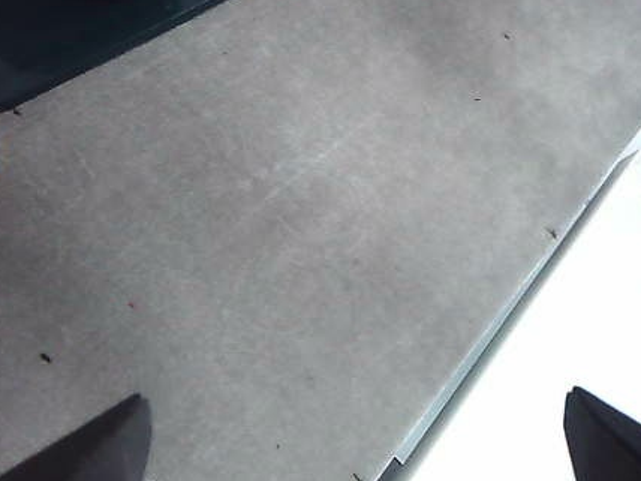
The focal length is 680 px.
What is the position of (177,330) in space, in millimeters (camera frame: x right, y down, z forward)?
(-69, 43, 332)

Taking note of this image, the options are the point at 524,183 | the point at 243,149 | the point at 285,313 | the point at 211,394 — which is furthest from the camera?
the point at 524,183

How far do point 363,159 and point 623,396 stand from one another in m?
0.23

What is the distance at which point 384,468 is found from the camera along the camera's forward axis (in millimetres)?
347

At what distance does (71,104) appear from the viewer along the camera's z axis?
35.3 cm

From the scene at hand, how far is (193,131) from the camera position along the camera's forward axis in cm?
37.6

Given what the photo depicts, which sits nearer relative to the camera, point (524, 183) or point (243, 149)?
point (243, 149)

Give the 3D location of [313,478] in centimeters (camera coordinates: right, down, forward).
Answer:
(-0.3, 11.6, 33.1)

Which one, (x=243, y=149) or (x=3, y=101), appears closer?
(x=3, y=101)

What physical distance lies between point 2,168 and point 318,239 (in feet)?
0.52

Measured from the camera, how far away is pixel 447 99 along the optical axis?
1.514ft

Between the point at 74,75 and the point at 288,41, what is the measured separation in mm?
131

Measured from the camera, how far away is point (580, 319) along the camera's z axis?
437 mm

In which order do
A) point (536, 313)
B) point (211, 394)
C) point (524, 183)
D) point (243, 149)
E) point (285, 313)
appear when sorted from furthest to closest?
1. point (524, 183)
2. point (536, 313)
3. point (243, 149)
4. point (285, 313)
5. point (211, 394)

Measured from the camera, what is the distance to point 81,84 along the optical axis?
1.181ft

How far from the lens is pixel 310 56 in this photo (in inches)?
16.84

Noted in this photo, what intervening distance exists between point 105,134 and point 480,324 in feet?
0.77

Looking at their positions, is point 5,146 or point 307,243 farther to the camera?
point 307,243

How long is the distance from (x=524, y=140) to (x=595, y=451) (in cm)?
40.2

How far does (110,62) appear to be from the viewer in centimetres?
37.2

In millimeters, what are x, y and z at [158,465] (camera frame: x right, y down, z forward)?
(-72, 100, 307)

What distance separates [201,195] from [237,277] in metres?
0.05

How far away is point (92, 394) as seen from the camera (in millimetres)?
307
